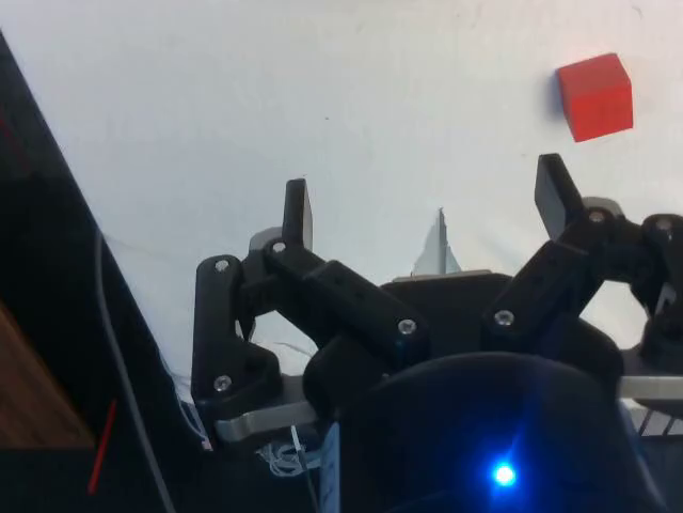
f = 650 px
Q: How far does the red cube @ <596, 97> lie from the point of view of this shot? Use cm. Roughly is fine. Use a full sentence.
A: The scene depth at the red cube @ <596, 97> is 54 cm.
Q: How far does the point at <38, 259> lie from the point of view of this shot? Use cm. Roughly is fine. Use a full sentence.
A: The scene depth at the point at <38, 259> is 125 cm.
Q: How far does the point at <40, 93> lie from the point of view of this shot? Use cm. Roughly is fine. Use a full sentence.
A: The scene depth at the point at <40, 93> is 60 cm.
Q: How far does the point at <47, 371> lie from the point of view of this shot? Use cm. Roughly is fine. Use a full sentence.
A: The scene depth at the point at <47, 371> is 99 cm.
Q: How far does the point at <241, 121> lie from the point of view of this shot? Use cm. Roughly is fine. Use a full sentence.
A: The scene depth at the point at <241, 121> is 62 cm.
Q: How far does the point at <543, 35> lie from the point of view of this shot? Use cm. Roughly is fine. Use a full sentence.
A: The scene depth at the point at <543, 35> is 55 cm.
